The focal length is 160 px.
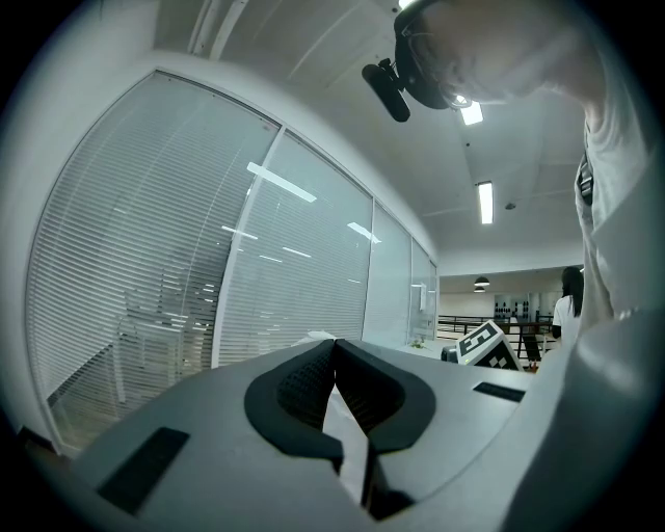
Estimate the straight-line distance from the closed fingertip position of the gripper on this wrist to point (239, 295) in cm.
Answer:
78.9

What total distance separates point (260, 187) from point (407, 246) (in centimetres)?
218.9

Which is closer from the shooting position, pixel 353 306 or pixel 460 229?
pixel 353 306

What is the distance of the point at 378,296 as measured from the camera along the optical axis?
163.6 centimetres

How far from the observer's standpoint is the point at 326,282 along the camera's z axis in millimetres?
1144

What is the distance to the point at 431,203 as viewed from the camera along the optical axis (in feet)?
10.302

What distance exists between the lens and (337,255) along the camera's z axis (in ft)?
4.074

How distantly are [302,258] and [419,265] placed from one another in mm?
2385

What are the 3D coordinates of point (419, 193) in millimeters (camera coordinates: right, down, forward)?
(1874, -1511, 2980)

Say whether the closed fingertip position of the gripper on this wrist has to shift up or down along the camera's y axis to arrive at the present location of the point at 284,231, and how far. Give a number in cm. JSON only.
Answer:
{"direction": "up", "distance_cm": 25.4}

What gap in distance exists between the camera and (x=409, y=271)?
2.310 metres

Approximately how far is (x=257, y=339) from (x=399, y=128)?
9.889 feet

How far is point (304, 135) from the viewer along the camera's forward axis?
3.479 ft

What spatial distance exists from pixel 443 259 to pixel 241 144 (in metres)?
4.665

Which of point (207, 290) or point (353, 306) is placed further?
point (353, 306)

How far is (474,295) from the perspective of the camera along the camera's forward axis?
3826mm

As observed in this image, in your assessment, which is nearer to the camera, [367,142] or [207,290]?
[207,290]

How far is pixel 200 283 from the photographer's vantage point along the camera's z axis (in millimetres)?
598

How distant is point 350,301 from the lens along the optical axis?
131.0 cm

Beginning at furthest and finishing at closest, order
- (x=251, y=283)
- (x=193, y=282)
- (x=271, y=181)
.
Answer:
(x=271, y=181) > (x=251, y=283) > (x=193, y=282)

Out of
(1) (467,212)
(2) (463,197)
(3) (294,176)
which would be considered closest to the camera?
(3) (294,176)

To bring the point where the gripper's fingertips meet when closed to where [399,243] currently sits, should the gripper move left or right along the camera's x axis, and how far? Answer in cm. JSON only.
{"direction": "right", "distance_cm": 93.5}

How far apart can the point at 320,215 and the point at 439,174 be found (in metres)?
2.844

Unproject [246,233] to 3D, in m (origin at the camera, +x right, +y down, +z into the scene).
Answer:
(-0.461, -0.163, 0.777)

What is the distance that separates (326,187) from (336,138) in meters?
0.694

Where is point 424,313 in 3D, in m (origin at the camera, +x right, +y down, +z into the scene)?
(1.807, 0.980, 2.756)

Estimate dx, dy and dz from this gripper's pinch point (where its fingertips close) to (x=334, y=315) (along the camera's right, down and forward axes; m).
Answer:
(0.004, 0.345, 1.058)
